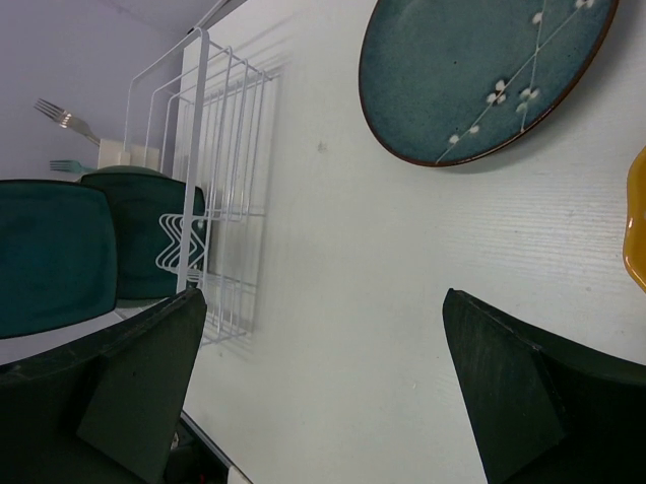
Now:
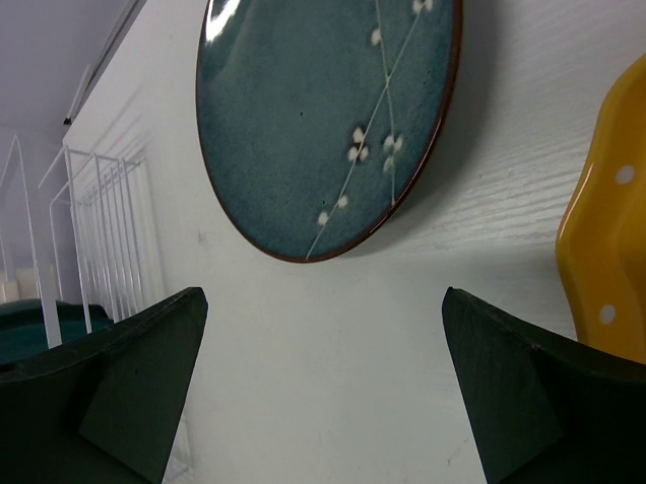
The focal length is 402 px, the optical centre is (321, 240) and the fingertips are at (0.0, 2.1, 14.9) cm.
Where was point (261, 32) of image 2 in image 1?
out of view
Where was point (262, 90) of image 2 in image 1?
[424, 39]
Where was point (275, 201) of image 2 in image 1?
[413, 122]
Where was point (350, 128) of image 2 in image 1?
[495, 79]
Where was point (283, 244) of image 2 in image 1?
[415, 152]
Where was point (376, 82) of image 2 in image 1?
[527, 50]
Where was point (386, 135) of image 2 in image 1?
[524, 88]
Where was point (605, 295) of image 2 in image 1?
out of view
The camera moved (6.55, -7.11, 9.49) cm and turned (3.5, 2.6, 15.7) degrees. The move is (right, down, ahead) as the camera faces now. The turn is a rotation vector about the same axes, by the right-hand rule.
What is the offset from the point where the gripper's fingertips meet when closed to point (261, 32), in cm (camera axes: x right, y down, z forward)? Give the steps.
Match in image 1: out of view, so can't triangulate
Depth by eye ~ 26.0 cm
Right of the camera = (x - centre x) * depth / focal length = (261 - 321) * 26.0 / 402 = -3.9 cm
Down from the camera = (y - centre y) * depth / focal length = (32 - 240) * 26.0 / 402 = -13.5 cm
Offset = (right, down, depth) - fingertips = (-3.9, -13.5, 26.0) - (0.0, 2.1, 14.9) = (-3.9, -15.6, 11.1) cm
Between the fingers? no
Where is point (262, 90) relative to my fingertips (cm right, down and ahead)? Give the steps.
Match in image 1: (424, 39)
Lens distortion: small
Corrected for the turn = (424, 39) rotated by (-3.5, -2.6, -15.7) degrees = (350, 53)
Shift in x = 350 - 262 = 88 px
Pixels from centre = 350 - 321 = 29 px
Depth = (focal length * move right - pixels from centre * move ahead) / shift = (402 * 6.55 - 29 * 9.49) / 88 = (2633.1 - 275.21) / 88 = 2357.89 / 88 = 26.8 cm
Right of the camera = (x - centre x) * depth / focal length = (262 - 321) * 26.8 / 402 = -3.9 cm
Down from the camera = (y - centre y) * depth / focal length = (90 - 240) * 26.8 / 402 = -10.0 cm
Offset = (right, down, depth) - fingertips = (-3.9, -10.0, 26.8) - (0.0, 2.1, 14.9) = (-3.9, -12.1, 11.9) cm
Between the fingers? no
